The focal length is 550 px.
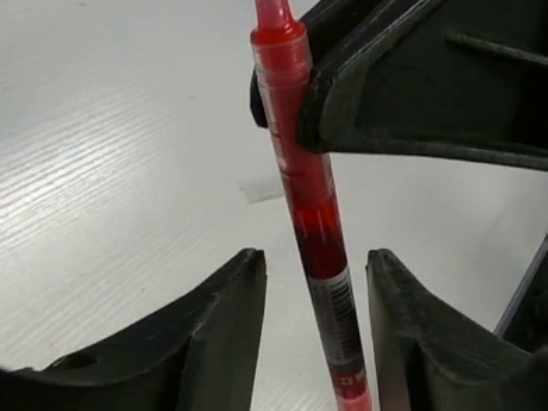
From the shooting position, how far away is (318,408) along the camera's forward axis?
0.41 meters

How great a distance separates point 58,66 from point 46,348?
19.6cm

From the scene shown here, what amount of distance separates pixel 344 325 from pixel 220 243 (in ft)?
0.97

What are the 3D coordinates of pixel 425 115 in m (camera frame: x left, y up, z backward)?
(-0.031, 0.019, -0.110)

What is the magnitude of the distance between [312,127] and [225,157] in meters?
0.36

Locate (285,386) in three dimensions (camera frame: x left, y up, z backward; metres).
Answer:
(-0.009, -0.133, -0.404)

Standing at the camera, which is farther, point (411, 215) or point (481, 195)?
point (481, 195)

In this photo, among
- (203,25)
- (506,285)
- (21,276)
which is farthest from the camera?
(506,285)

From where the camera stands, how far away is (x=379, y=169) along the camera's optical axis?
535mm

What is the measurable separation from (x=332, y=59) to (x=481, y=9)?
3.8 centimetres

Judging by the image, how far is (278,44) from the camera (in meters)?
0.09

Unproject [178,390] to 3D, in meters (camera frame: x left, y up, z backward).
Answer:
(0.013, -0.025, -0.075)

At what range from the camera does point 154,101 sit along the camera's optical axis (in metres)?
0.43

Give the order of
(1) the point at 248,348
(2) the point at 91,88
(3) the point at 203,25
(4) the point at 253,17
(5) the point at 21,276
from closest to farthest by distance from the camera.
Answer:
(1) the point at 248,348
(5) the point at 21,276
(2) the point at 91,88
(3) the point at 203,25
(4) the point at 253,17

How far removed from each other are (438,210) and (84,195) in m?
0.35

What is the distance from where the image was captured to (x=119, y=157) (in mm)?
403

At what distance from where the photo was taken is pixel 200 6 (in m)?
0.49

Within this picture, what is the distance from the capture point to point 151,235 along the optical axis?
39.4 centimetres

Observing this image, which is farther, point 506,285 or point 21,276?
point 506,285

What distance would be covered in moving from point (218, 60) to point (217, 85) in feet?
0.09

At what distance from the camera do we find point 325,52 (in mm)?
104

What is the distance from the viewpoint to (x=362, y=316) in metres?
0.46

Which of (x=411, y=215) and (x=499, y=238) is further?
(x=499, y=238)
